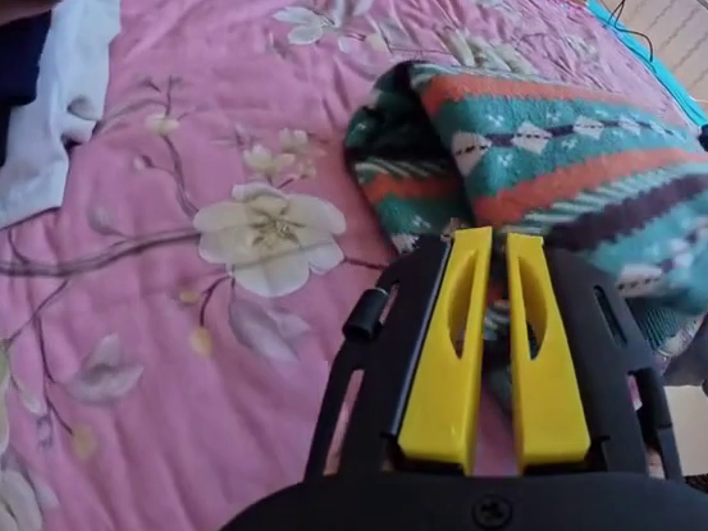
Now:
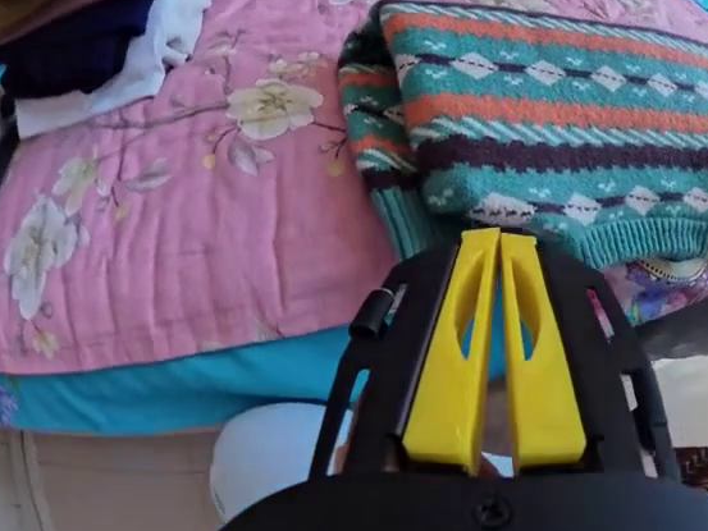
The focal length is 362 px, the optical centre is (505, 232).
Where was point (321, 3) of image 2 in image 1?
[278, 39]
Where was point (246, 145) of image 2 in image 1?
[256, 309]
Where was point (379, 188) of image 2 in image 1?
hidden
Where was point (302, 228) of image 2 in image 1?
hidden
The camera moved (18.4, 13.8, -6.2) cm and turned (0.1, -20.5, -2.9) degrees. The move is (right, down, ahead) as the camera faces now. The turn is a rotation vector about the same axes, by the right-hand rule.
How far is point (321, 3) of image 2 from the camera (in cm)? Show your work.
In image 1: (278, 39)
Lens distortion: too large to triangulate
Estimated depth ≈ 48.5 cm
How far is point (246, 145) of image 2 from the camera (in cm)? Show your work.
In image 1: (256, 309)
Lens distortion: too large to triangulate
Estimated depth ≈ 31.8 cm
